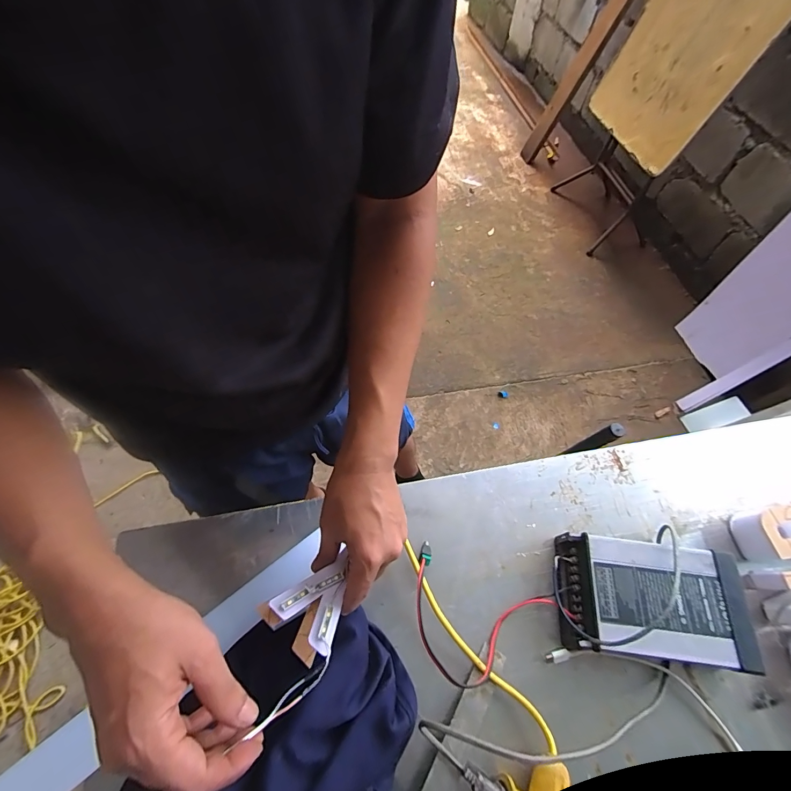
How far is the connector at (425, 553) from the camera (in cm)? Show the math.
Opposite edges: (424, 541), (427, 565)
Physical size: about 2.8 cm
Apparent size = sqrt((427 - 424)^2 + (565 - 541)^2) = 24 px
Focal length: about 380 px
Distance = focal length * physical size / apparent size = 380 * 2.8 / 24 = 44.3 cm
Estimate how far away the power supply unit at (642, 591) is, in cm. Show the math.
Opposite edges: (554, 591), (750, 616)
Physical size: about 21.3 cm
Apparent size = sqrt((750 - 554)^2 + (616 - 591)^2) = 198 px
Distance = focal length * physical size / apparent size = 380 * 21.3 / 198 = 40.9 cm
